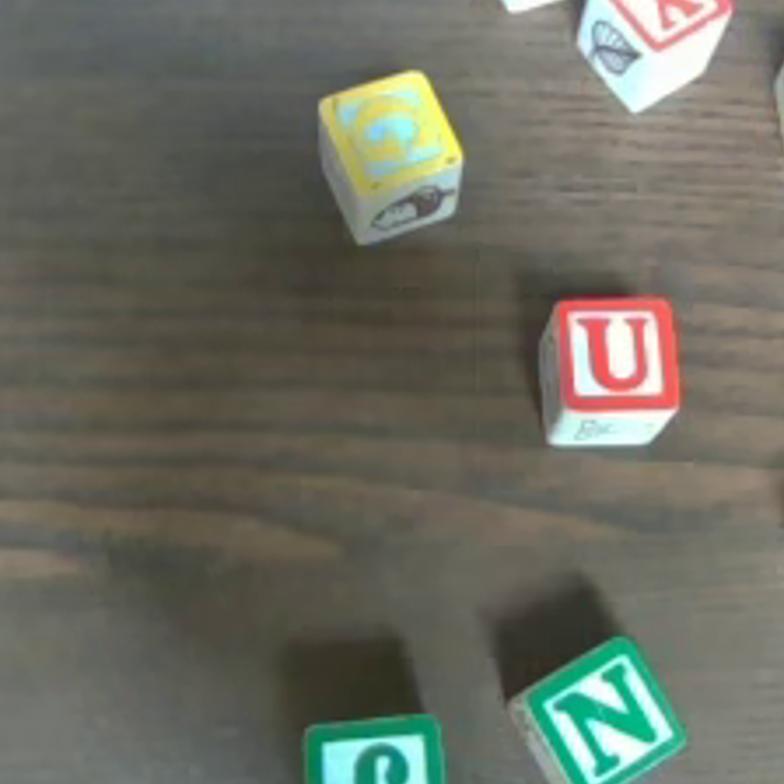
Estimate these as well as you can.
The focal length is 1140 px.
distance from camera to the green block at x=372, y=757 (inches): 10.0
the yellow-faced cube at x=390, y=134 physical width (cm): 3.5
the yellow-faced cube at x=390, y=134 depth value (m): 0.296
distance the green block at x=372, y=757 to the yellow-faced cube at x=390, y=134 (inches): 6.2
